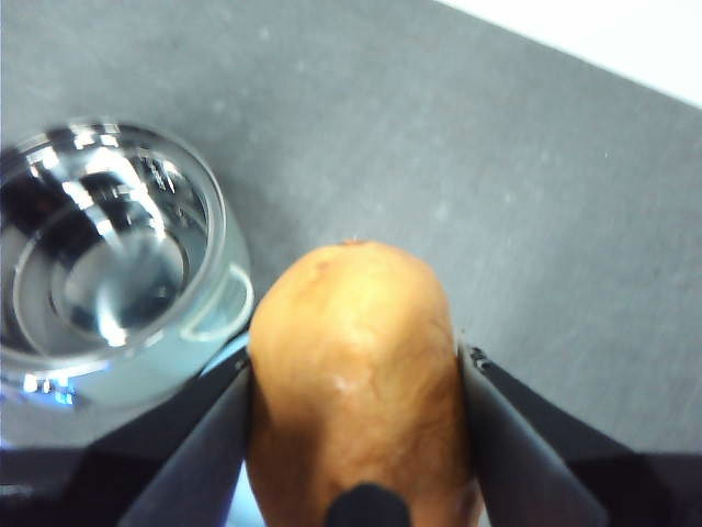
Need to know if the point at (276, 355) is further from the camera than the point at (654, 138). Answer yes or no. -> no
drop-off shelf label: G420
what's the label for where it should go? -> G420
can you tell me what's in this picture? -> a rounded orange-brown thing that looks like a potato is up close between dark gripper fingers, with a shiny metal pot to the left on a grey surface.
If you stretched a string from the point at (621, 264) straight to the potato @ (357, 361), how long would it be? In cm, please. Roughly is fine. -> 56
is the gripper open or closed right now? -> open, around an object
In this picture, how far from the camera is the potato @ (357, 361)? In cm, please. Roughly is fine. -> 10
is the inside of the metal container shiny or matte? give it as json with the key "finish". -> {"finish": "shiny"}
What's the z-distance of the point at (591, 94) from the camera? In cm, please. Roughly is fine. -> 68
